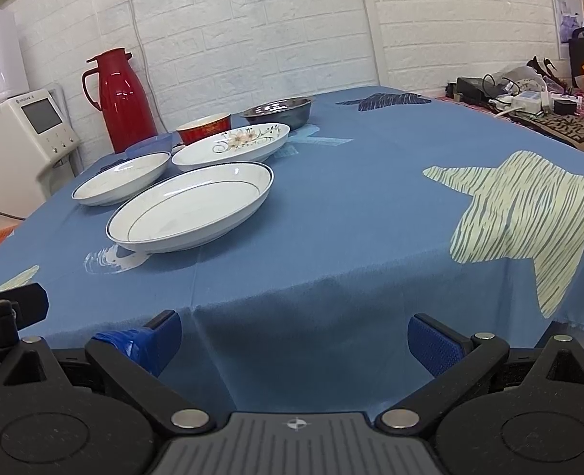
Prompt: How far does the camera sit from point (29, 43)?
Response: 78.2 cm

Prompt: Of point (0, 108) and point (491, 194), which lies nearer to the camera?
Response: Point (491, 194)

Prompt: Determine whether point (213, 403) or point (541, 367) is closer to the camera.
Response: Point (541, 367)

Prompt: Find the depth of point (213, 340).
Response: 24.0 cm

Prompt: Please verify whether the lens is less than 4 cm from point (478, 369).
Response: No

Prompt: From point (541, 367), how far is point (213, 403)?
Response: 25.0 cm

